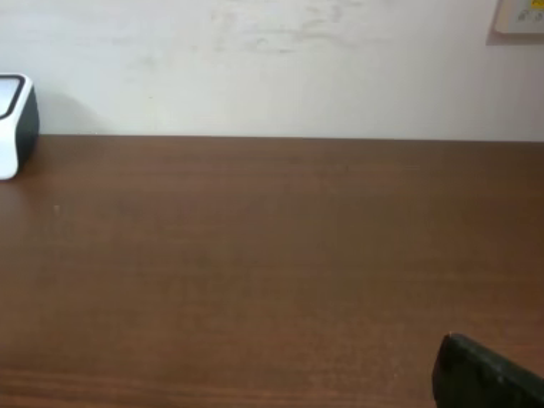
Pixel (423, 368) and pixel (187, 141): distance? [centimetres] Answer in a sentence.
=> In the real scene, pixel (423, 368) and pixel (187, 141) are separated by 40.0 centimetres, point to point.
What is the Euclidean distance between pixel (220, 4) and pixel (457, 394)? [centimetres] Answer in a sentence.
=> Measured in 3D, the distance from pixel (220, 4) to pixel (457, 394) is 53.1 centimetres.
What's the 3D distance pixel (269, 257) to pixel (377, 361)? [centimetres] Answer in a sentence.
=> Pixel (269, 257) and pixel (377, 361) sit about 12.6 centimetres from each other.
Depth estimate for pixel (423, 368), please. [centimetres] Answer in a sentence.
=> Pixel (423, 368) is at a depth of 31.9 centimetres.
What distance is pixel (187, 141) from the camera at? [centimetres] Answer in a sentence.
=> Measured from the camera, pixel (187, 141) is 60.3 centimetres away.
